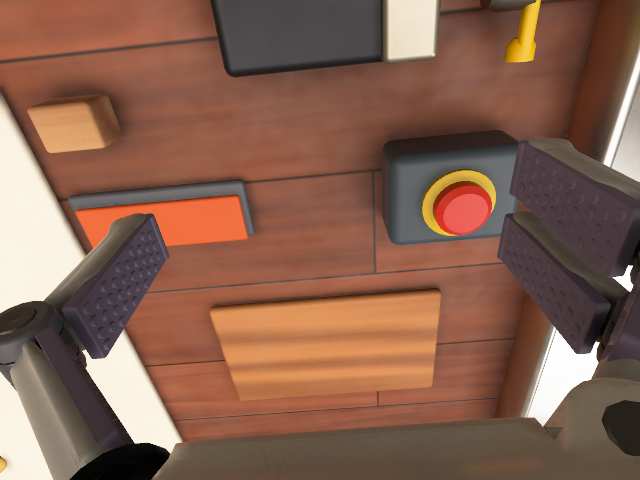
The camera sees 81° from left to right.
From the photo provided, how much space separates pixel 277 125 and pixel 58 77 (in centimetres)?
14.8

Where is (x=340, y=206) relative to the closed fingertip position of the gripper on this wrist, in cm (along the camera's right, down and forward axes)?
(1.3, -2.0, 17.2)

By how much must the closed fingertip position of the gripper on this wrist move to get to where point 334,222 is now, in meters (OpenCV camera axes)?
(0.008, -0.007, 0.180)

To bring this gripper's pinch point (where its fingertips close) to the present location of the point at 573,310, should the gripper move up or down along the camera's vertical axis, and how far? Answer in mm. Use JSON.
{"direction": "down", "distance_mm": 26}

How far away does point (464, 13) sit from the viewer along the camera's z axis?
23.2cm

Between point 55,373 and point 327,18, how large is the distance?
0.656 feet

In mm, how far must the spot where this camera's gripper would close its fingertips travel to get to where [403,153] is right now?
131

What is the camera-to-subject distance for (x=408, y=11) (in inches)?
7.43

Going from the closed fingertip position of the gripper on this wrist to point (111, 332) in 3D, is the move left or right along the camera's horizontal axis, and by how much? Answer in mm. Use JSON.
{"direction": "left", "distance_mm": 60}

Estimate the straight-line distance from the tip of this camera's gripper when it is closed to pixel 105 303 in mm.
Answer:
73

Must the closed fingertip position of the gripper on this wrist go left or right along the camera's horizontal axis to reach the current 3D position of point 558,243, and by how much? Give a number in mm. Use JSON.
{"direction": "right", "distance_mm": 67}

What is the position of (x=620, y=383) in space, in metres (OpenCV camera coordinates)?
(0.035, 0.017, 0.043)

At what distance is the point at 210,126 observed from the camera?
0.877ft

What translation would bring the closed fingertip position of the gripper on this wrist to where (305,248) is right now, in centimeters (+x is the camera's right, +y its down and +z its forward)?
(-1.7, 1.5, 19.4)

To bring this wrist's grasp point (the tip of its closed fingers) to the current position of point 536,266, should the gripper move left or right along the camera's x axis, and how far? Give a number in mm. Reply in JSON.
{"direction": "right", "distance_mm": 62}

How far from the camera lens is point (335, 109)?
262 millimetres

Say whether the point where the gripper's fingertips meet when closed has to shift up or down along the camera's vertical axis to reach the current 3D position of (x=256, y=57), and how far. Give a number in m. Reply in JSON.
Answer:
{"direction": "up", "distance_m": 0.095}

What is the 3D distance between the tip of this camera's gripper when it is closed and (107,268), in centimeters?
7.0

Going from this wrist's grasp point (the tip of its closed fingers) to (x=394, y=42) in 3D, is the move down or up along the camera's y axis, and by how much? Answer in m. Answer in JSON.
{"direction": "up", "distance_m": 0.097}

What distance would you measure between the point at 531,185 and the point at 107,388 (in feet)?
1.500
